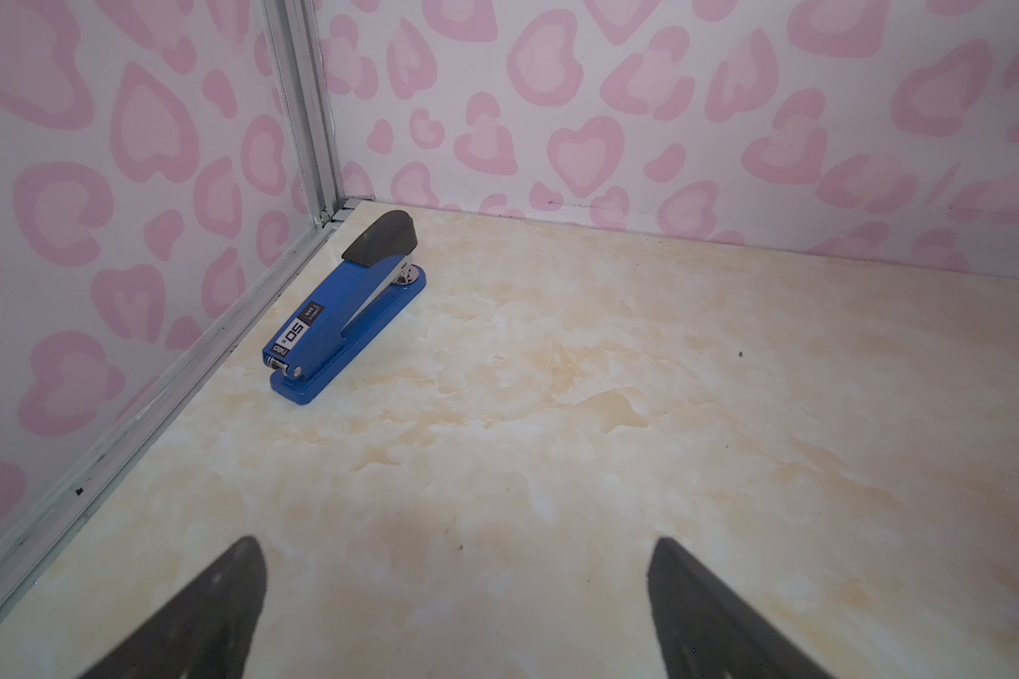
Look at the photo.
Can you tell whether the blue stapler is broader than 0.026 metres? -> Yes
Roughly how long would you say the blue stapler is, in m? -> 0.144 metres
